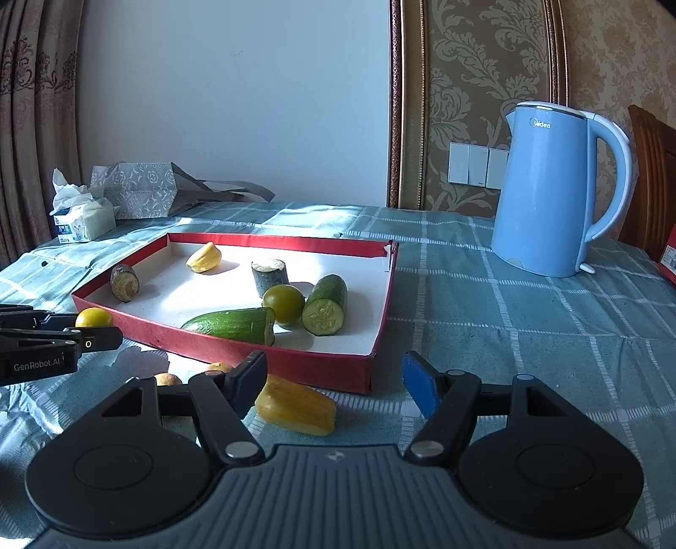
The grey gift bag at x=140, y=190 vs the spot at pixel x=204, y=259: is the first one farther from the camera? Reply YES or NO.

YES.

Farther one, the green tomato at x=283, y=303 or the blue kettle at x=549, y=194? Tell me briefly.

It's the blue kettle.

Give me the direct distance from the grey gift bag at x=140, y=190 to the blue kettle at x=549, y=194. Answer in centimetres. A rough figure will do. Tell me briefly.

Just about 76 cm.

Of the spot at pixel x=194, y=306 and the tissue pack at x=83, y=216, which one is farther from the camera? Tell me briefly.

The tissue pack at x=83, y=216 is the farther one.

